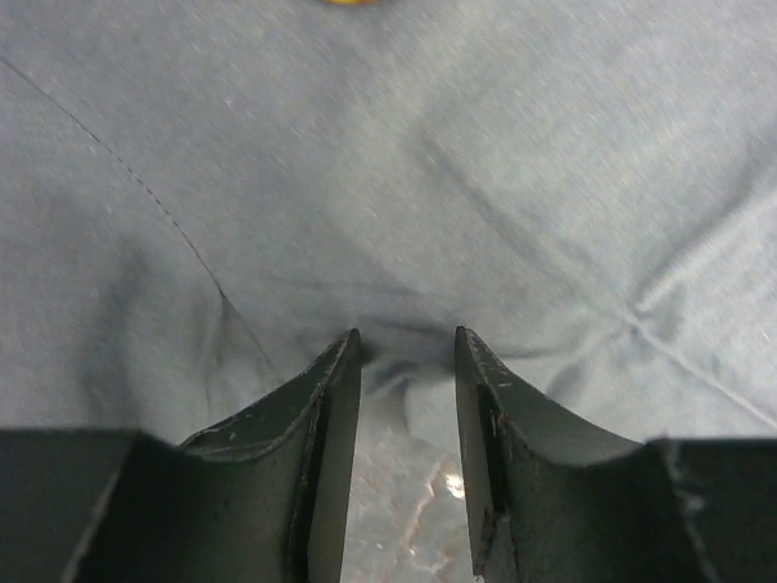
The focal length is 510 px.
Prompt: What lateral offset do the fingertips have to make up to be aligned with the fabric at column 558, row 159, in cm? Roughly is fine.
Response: 4 cm to the right

